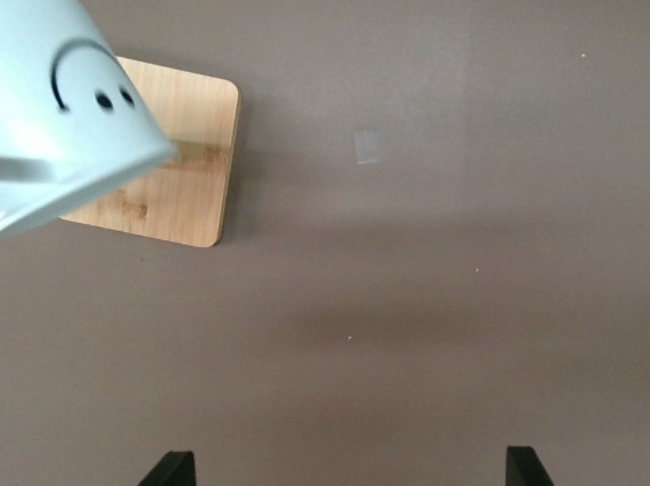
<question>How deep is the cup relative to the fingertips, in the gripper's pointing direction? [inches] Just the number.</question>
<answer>2.6</answer>
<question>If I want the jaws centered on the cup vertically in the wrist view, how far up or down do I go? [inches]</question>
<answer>up 5.0</answer>
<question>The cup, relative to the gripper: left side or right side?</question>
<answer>left</answer>
